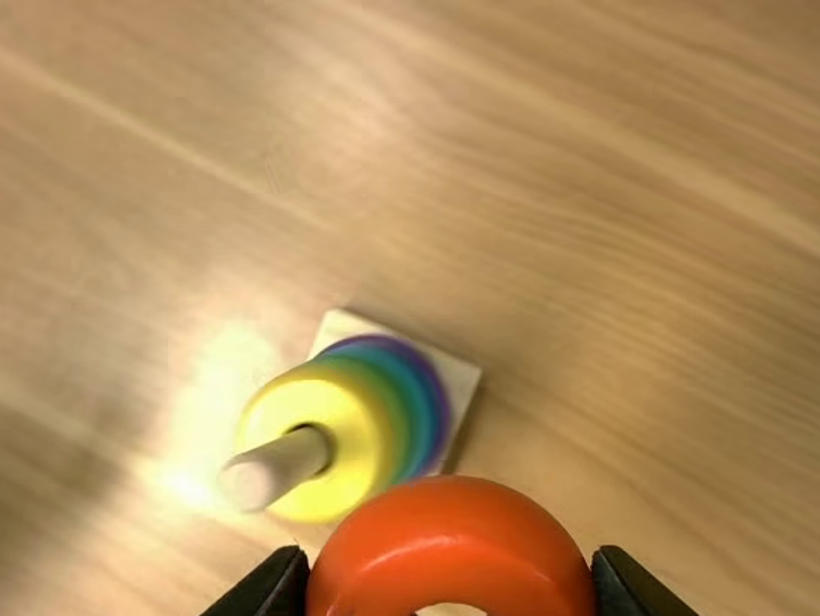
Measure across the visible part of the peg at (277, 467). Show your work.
True size ≈ 1.3 cm
Opposite edges: (263, 444), (292, 489)
Apparent size = √((292 − 263)² + (489 − 444)²) = 54 px
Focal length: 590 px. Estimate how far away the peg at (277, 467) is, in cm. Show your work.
Distance from the camera = focal length × true size / apparent size = 590 × 1.3 / 54 = 14.2 cm
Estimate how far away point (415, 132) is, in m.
0.312
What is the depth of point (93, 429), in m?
0.321
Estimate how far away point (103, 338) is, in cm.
32.0
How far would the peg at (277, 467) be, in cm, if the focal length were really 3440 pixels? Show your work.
Distance from the camera = focal length × true size / apparent size = 3440 × 1.3 / 54 = 82.8 cm
